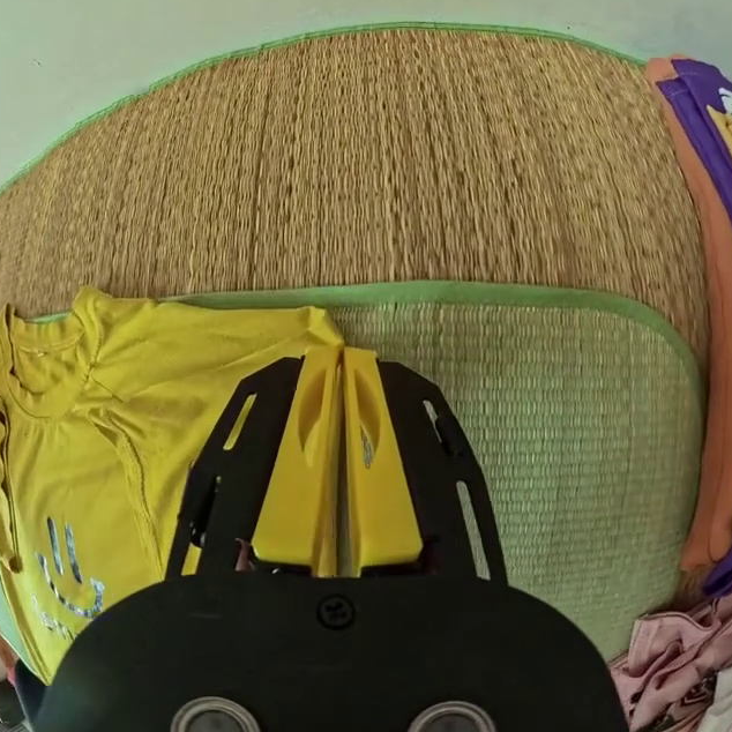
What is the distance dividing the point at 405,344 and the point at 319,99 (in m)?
0.225

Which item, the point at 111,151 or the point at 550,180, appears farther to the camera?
the point at 111,151

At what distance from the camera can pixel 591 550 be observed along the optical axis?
0.580ft

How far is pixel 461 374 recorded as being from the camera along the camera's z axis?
0.197 meters

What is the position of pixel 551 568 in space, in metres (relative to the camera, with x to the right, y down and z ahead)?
(0.132, 0.140, 0.180)

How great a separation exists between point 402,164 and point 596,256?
156mm

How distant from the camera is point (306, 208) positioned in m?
0.220

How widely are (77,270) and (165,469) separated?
0.801 ft

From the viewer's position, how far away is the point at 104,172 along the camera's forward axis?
25.3 cm

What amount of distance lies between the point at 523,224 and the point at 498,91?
133 millimetres

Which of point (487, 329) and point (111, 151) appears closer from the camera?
point (487, 329)

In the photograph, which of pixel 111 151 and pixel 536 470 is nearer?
pixel 536 470

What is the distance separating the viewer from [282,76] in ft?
0.747

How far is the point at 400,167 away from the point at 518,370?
16.3cm

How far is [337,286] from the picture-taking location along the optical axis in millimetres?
209

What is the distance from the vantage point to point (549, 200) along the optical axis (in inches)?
7.81

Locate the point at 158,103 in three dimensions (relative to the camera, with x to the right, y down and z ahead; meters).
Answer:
(-0.230, -0.303, 0.246)

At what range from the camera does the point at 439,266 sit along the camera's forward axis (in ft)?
0.671

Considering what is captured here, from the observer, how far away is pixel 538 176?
0.655 ft

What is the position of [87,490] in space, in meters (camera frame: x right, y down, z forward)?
(-0.278, 0.128, 0.235)

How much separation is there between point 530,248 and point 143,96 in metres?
0.460
